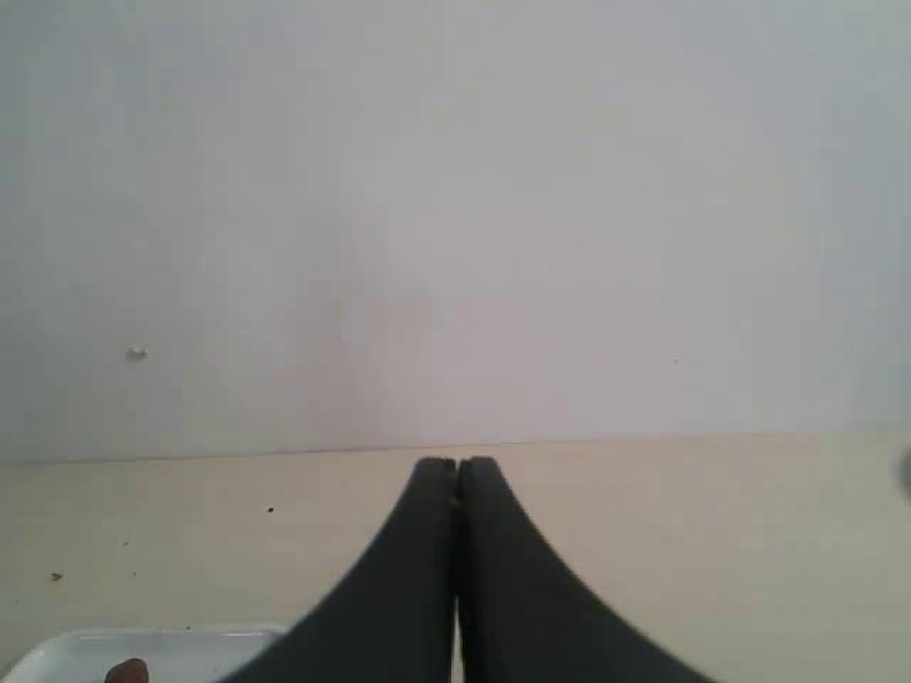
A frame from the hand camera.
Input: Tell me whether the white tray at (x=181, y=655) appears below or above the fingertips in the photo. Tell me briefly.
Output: The white tray at (x=181, y=655) appears below the fingertips in the photo.
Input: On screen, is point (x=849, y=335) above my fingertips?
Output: Yes.
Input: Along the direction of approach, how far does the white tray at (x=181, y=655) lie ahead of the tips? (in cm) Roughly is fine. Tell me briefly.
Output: 26 centimetres.
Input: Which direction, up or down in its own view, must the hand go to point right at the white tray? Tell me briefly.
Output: Head down to aim at the white tray.
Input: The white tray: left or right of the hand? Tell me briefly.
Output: Left!
